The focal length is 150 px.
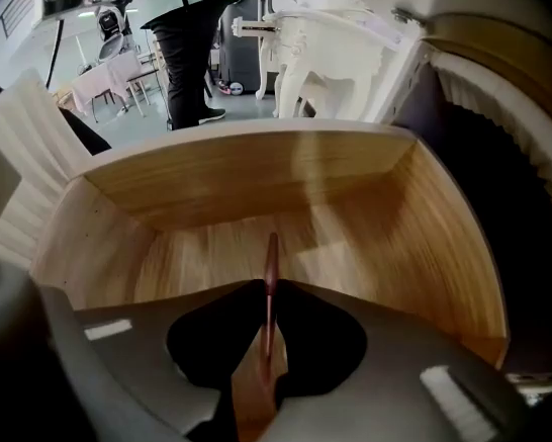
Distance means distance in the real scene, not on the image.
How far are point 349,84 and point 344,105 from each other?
141 millimetres

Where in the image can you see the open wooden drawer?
[253,174]

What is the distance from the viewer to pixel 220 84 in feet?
4.080

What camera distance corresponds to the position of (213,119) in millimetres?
1044

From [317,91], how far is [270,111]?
1.906ft

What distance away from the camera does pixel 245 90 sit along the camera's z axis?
1.315m

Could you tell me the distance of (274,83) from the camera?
132.5cm

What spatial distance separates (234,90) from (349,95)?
128.4 centimetres

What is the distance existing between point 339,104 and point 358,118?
218mm

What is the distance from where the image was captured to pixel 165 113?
3.529 feet

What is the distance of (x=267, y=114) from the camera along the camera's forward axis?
115.4 cm

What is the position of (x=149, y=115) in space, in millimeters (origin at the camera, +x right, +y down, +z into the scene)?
(-1280, -1041, 1065)

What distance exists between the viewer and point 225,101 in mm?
1229

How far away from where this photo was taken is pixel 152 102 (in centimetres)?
120.5

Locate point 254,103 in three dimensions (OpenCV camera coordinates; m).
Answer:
(-0.211, -1.139, 1.246)
